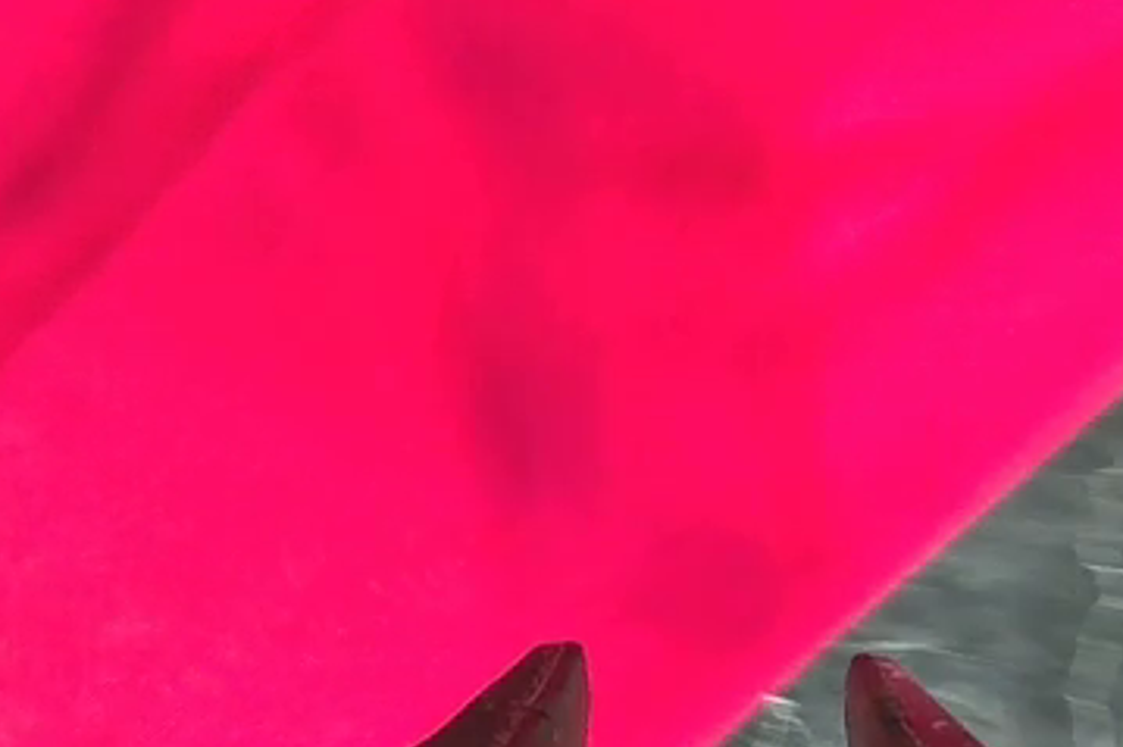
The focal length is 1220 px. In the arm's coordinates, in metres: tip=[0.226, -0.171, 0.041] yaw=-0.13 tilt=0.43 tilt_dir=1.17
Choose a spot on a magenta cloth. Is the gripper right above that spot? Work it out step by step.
Magenta cloth: at (345, 232)
Going straight down, the gripper lands at: (693, 579)
Gap right in the picture ≈ -0.043 m
Gap up in the picture ≈ 0.049 m
Picture right, in the arm's axes = (cos(yaw), sin(yaw)) = (cos(-0.13), sin(-0.13)) = (0.992, -0.130)
Picture up, in the arm's axes = (-sin(yaw), cos(yaw)) = (0.130, 0.992)
Move = gap right × picture right + gap up × picture up = -0.043 × (0.992, -0.130) + 0.049 × (0.130, 0.992) = (-0.036, 0.054) m
Goal = tip + move = (0.226, -0.171) + (-0.036, 0.054) = (0.190, -0.117) m
Distance to move = √((-0.036)² + 0.054²) = 0.065 m
Lined up (within 0.02 m)? 0.065 ≥ 0.02, so no
